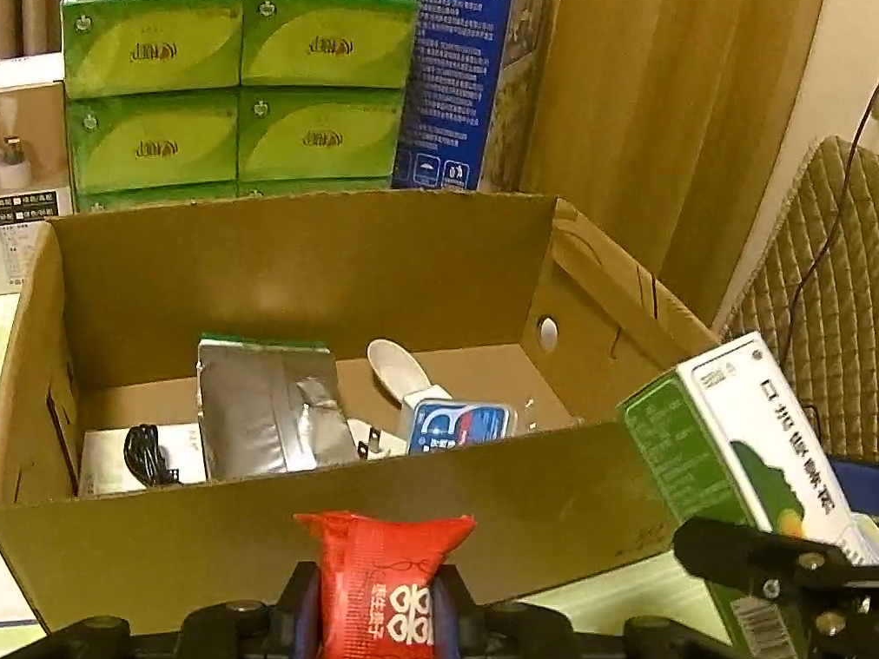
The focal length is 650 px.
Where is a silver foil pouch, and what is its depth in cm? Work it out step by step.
Pixel: (269, 399)
Edges: (199, 410), (338, 393)
Size in the image = sqrt((338 - 199)^2 + (410 - 393)^2) = 140 px
True size ≈ 7.9 cm
Distance from the camera = focal length * true size / size in the image = 650 * 7.9 / 140 = 36.7 cm
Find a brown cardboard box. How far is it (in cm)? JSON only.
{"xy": [462, 278], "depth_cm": 44.3}
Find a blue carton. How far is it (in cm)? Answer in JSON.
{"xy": [467, 117], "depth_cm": 50.4}
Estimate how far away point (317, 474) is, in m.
0.210
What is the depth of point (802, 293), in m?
0.809
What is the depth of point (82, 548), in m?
0.202
